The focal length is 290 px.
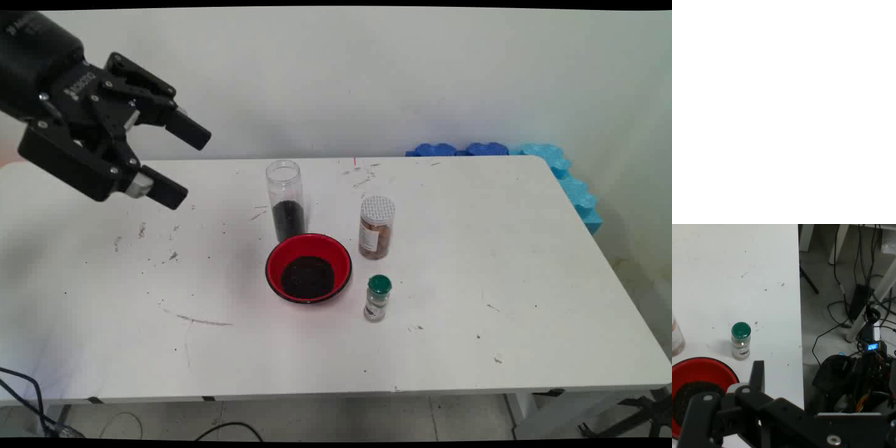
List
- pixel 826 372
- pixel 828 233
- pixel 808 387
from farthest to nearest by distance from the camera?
1. pixel 828 233
2. pixel 808 387
3. pixel 826 372

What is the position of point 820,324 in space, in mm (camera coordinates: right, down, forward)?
(170, -55, 1315)

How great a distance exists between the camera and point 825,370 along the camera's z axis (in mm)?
1067

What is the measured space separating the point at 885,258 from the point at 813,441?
160.0cm

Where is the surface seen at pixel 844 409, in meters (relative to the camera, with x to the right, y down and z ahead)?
(0.192, 0.233, 0.921)

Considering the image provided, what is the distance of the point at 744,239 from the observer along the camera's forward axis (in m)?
0.785

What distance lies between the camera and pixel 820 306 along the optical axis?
4.449ft

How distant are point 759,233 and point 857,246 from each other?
909mm

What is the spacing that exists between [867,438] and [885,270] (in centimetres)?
152.8

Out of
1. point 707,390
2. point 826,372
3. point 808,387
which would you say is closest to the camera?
point 707,390

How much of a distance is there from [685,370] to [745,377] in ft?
0.404

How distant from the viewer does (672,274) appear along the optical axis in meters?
0.701

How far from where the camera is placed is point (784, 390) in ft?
1.958

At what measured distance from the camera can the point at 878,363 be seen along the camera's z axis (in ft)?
2.936

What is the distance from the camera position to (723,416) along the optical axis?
12.6cm

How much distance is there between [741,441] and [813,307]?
898 mm

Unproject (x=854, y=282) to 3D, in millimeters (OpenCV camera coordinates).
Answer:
(352, -267, 1437)

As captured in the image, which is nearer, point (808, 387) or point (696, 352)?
point (696, 352)

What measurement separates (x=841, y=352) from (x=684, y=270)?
0.763 metres

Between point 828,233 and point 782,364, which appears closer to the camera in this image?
point 782,364

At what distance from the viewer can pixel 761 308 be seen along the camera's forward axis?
0.685m

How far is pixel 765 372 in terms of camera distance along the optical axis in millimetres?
611

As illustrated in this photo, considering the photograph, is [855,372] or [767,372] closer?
[767,372]
